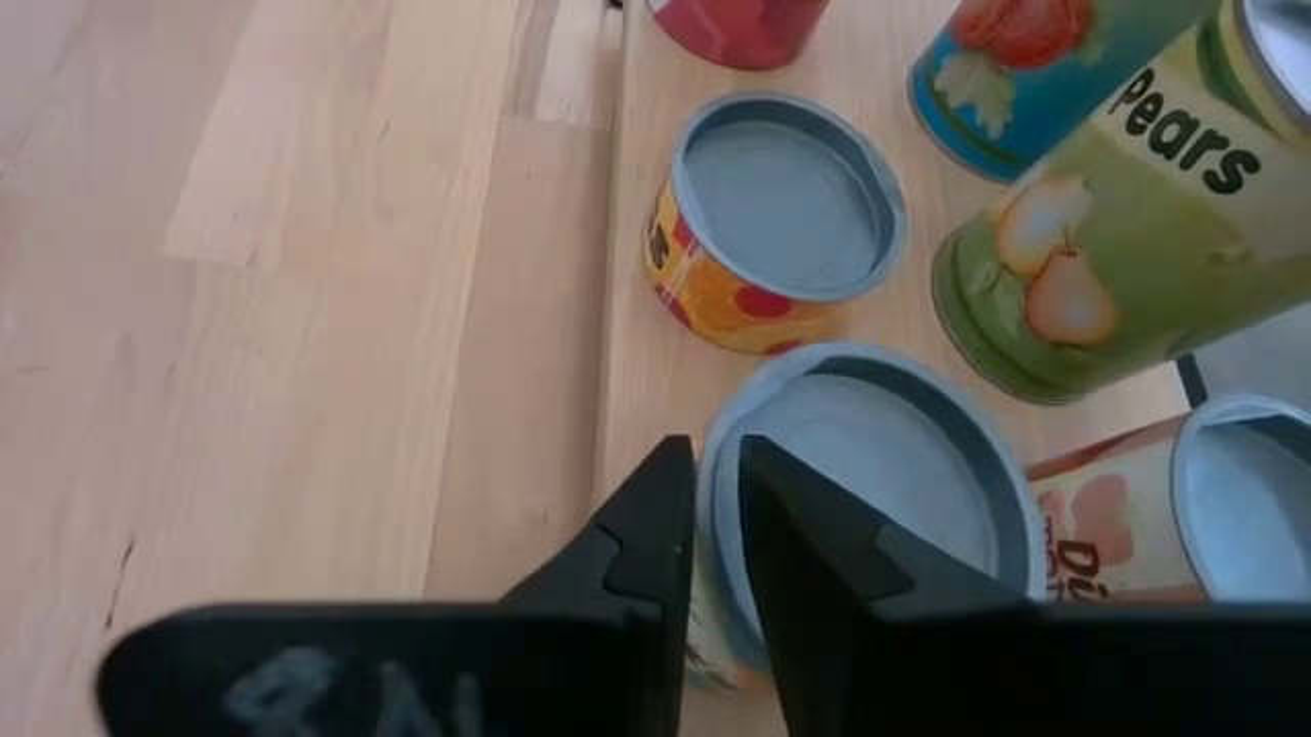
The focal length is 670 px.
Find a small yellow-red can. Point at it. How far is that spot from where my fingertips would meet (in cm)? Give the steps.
Where the fingertips would meet: at (719, 483), depth ~ 10.9 cm
Small yellow-red can: at (775, 226), depth ~ 16.8 cm
Forward = object depth - fingertip depth = 16.8 - 10.9 = 5.9 cm
Right of the fingertips ~ 2.0 cm
Down from the fingertips ~ -5.5 cm
Straight-line distance = sqrt(forward**2 + right**2 + down**2) = sqrt(5.9**2 + 2.0**2 + (-5.5)**2) = 8.3 cm
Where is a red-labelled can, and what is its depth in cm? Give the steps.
Position in the image: (748, 33)
Opposite edges: (668, 34), (810, 34)
Apparent span = 810 - 668 = 142 px
Actual span ~ 4.8 cm
Depth = focal length * actual span / apparent span = 670 * 4.8 / 142 = 22.6 cm
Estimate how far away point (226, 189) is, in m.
0.213
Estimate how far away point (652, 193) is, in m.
0.195
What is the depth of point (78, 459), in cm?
17.4
